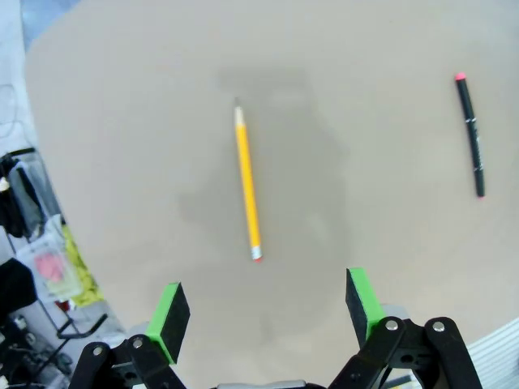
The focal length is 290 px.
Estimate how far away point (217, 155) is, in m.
0.275
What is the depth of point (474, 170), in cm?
25.7
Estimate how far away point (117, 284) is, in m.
0.324
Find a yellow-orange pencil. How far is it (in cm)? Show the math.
Position in the image: (246, 187)
Edge pixels: (237, 99), (257, 262)
Apparent size = sqrt((257 - 237)^2 + (262 - 99)^2) = 164 px
True size ≈ 16.2 cm
Distance from the camera = focal length * true size / apparent size = 290 * 16.2 / 164 = 28.6 cm
